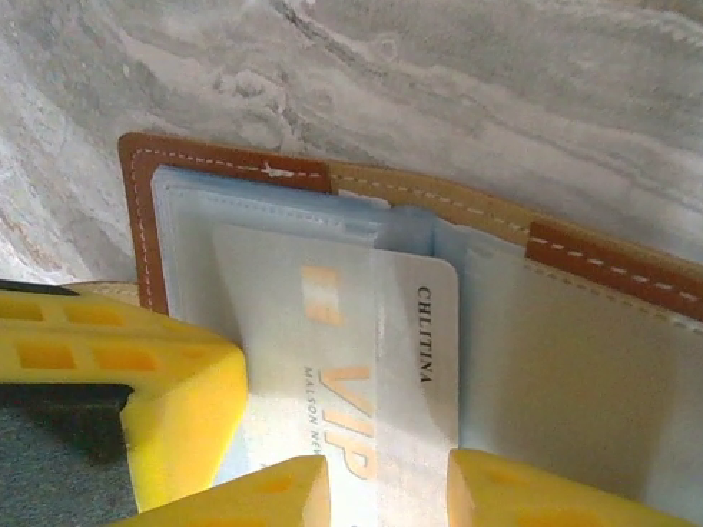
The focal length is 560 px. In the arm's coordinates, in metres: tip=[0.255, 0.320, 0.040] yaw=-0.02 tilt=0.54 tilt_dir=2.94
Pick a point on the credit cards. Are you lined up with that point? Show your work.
Credit cards: at (281, 338)
Where the gripper would land: (418, 443)
Gap right in the picture: about -0.031 m
Gap up in the picture: about 0.012 m
Picture right, in the arm's axes = (cos(yaw), sin(yaw)) = (cos(-0.02), sin(-0.02)) = (1.000, -0.020)
Picture up, in the arm's axes = (-sin(yaw), cos(yaw)) = (0.020, 1.000)
Move = gap right * picture right + gap up * picture up = -0.031 * (1.000, -0.020) + 0.012 * (0.020, 1.000) = (-0.031, 0.013) m
Goal = tip + move = (0.255, 0.320) + (-0.031, 0.013) = (0.224, 0.333) m
Length of the move = sqrt((-0.031)^2 + 0.013^2) = 0.034 m
Lined up (within 0.02 m)? 0.034 >= 0.02, so no
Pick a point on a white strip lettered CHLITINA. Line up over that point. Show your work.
White strip lettered CHLITINA: at (417, 353)
Where the gripper would land: (418, 443)
Gap right in the picture: about 0.000 m
Gap up in the picture: about 0.018 m
Picture right, in the arm's axes = (cos(yaw), sin(yaw)) = (cos(-0.02), sin(-0.02)) = (1.000, -0.020)
Picture up, in the arm's axes = (-sin(yaw), cos(yaw)) = (0.020, 1.000)
Move = gap right * picture right + gap up * picture up = 0.000 * (1.000, -0.020) + 0.018 * (0.020, 1.000) = (0.000, 0.018) m
Goal = tip + move = (0.255, 0.320) + (0.000, 0.018) = (0.255, 0.338) m
Length of the move = sqrt(0.000^2 + 0.018^2) = 0.018 m
Already lined up (within 0.02 m)? 0.018 < 0.02, so yes
